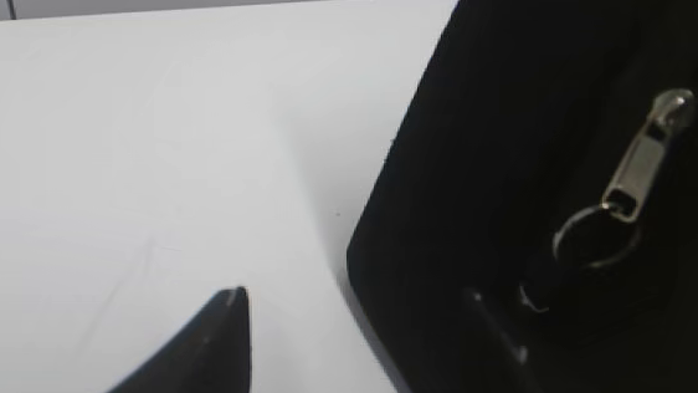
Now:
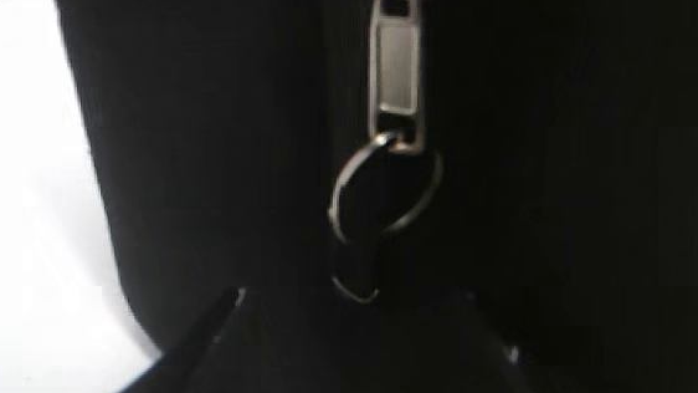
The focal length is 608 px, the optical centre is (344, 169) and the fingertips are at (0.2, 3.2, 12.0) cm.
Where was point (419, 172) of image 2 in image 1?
[621, 235]
